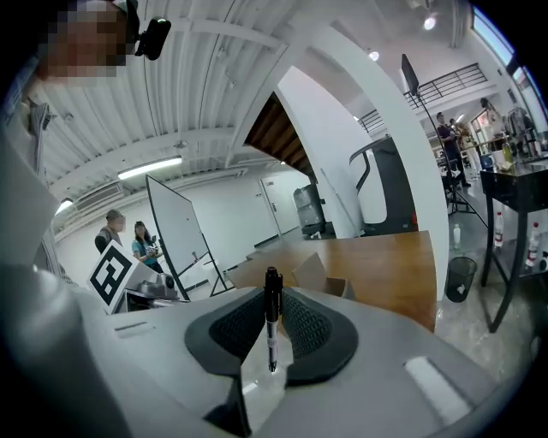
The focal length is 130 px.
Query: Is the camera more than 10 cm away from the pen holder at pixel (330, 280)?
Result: Yes
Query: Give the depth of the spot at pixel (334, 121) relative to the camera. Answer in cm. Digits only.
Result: 180.2
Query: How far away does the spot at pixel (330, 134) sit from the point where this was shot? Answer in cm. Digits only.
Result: 159.1
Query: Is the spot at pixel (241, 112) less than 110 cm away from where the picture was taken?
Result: No
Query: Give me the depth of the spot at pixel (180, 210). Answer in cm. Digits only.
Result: 135.0
